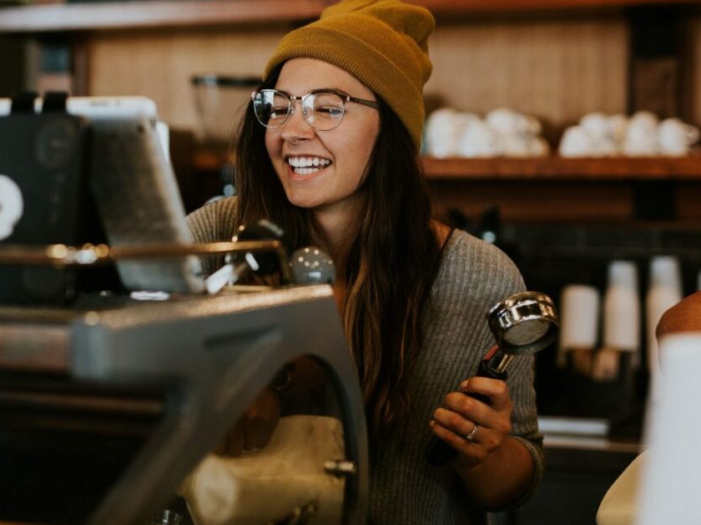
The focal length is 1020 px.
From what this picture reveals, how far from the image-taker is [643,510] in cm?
66

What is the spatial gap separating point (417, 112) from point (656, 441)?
110 centimetres

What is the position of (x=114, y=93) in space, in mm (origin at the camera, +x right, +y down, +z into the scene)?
(-782, -560, 3350)

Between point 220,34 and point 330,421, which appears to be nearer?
point 330,421

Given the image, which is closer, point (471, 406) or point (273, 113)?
point (471, 406)

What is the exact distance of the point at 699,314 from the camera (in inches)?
59.6

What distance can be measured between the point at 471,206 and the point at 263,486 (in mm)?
2145

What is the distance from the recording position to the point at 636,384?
2675 millimetres

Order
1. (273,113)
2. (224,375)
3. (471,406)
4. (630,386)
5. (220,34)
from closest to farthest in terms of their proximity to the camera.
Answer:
1. (224,375)
2. (471,406)
3. (273,113)
4. (630,386)
5. (220,34)

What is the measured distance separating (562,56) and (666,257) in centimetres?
65

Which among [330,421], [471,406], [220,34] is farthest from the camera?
[220,34]

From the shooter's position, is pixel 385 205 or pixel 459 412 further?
pixel 385 205

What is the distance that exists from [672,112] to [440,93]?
0.66 meters

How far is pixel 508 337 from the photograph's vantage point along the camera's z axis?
1145 mm

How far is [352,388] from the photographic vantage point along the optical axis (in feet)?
3.39

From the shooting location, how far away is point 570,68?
2.92 metres

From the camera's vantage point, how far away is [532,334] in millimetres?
1150

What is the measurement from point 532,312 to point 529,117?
1.87 meters

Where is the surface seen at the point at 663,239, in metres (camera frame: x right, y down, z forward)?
(0.89, -0.07, 2.90)

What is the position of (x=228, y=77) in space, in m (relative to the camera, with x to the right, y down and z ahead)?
(-0.38, -0.58, 3.14)

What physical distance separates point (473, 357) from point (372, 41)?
1.74ft

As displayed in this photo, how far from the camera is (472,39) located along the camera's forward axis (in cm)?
300

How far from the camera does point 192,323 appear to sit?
0.74 m
